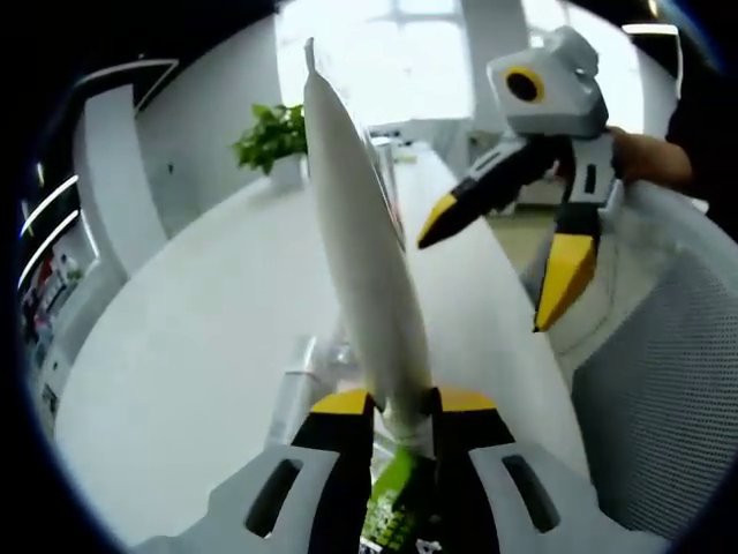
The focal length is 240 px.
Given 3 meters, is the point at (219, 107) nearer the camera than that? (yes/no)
yes

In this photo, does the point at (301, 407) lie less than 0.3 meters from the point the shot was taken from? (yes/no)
yes

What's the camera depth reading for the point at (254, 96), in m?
1.47 meters

